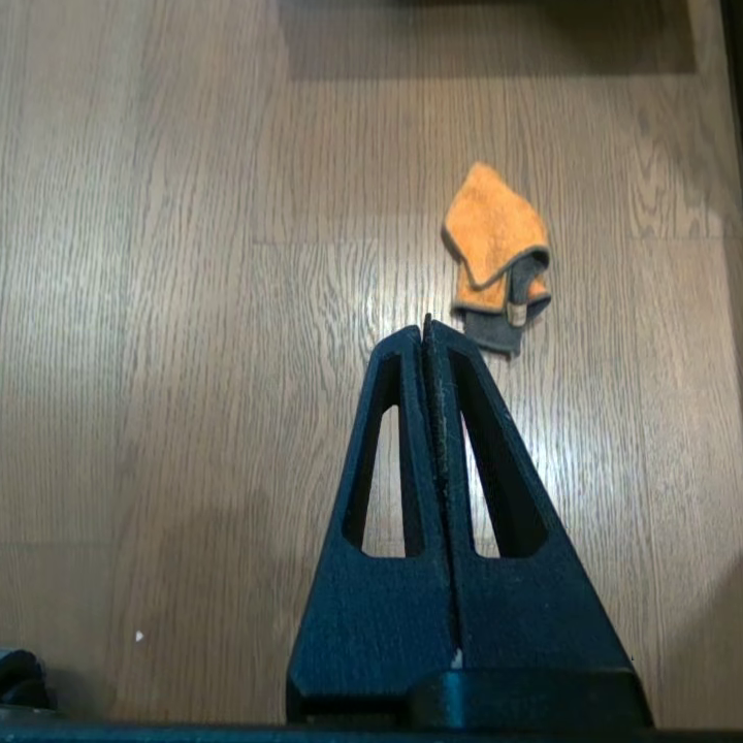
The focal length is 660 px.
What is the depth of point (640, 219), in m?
0.681
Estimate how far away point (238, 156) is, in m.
0.699
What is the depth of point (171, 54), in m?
0.724
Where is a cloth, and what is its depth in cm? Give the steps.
Pixel: (493, 233)
Edge pixels: (485, 164), (511, 355)
Size in pixels = sqrt((511 - 485)^2 + (355 - 164)^2) = 193 px
Real size ≈ 19.8 cm
Distance = focal length * real size / size in pixels = 660 * 19.8 / 193 = 67.7 cm
